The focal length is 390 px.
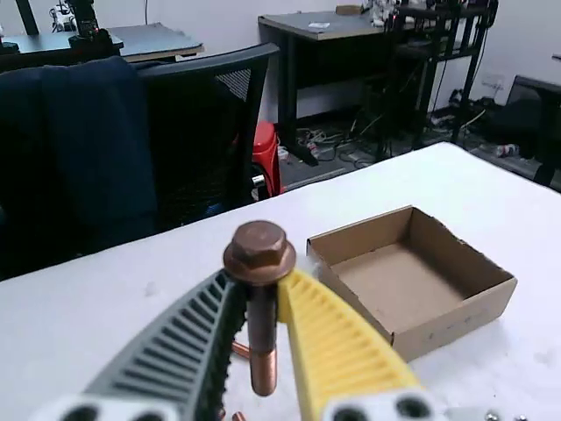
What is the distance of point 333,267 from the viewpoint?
46.0cm

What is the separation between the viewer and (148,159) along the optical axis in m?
0.536

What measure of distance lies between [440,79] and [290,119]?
1.177 meters

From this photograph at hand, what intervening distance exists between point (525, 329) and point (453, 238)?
0.365 feet

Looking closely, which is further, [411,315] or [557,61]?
[557,61]

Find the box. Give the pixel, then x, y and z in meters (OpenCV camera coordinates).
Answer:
[456, 308], at (0.153, 0.085, 0.348)

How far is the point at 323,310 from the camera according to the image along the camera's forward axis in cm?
10.5

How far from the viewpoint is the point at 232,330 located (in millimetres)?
105

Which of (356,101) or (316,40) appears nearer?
(316,40)

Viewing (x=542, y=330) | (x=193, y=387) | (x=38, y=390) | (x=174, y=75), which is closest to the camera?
(x=193, y=387)

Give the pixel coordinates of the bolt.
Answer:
(260, 350)

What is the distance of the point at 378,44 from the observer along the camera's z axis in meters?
2.380

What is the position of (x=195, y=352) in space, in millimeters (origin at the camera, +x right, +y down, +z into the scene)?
(-19, 32, 89)

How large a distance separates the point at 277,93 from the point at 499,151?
1313 millimetres

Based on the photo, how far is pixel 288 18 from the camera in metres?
2.110

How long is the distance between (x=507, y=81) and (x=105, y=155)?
105.01 inches

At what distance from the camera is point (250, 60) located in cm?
62.6

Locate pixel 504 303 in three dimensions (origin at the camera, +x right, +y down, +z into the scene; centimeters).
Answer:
(21.9, 9.1, 39.0)

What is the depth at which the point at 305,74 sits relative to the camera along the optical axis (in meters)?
2.250
